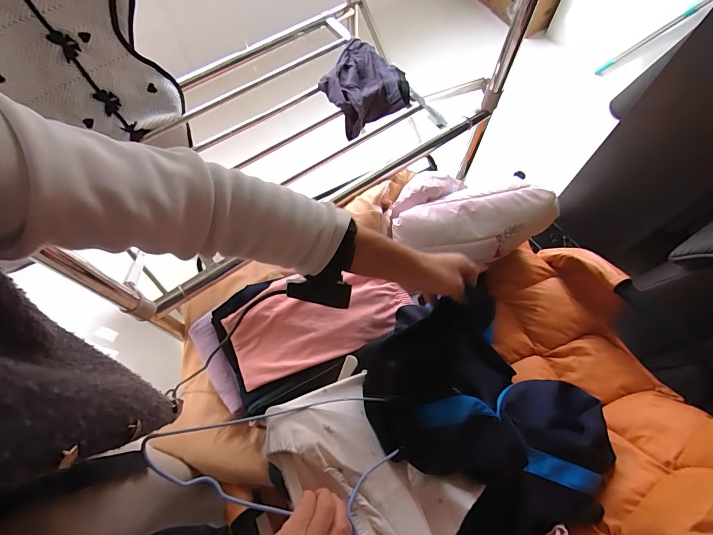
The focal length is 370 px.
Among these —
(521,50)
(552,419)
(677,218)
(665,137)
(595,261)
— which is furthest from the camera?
(521,50)

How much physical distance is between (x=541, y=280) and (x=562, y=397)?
0.308 metres

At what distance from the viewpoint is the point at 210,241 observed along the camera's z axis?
315mm

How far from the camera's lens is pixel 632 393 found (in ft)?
2.533

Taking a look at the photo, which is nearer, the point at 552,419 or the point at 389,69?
the point at 552,419

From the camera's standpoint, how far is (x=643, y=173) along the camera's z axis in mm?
1044

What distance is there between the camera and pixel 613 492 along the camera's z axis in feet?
2.122

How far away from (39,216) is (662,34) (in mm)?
2117

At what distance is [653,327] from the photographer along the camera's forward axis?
3.330ft

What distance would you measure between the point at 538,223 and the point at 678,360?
60.5 cm

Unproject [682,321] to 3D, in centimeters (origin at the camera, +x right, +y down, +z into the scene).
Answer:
(84.5, 14.1, 95.6)

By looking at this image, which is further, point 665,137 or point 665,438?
point 665,137

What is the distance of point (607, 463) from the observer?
2.124 ft

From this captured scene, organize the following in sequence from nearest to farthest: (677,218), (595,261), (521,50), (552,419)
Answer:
1. (552,419)
2. (595,261)
3. (677,218)
4. (521,50)

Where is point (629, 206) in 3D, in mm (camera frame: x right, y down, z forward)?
(838, -186, 1132)

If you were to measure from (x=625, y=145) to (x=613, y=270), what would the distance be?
17.70 inches

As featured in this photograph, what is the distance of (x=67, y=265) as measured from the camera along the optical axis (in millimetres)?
538

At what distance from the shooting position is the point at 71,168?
208 mm

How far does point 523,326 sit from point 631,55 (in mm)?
1523

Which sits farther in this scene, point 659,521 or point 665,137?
point 665,137

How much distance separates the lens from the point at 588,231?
1287 millimetres

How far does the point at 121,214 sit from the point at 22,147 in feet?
0.190

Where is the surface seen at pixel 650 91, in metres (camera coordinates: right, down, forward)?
(0.721, -0.432, 0.904)
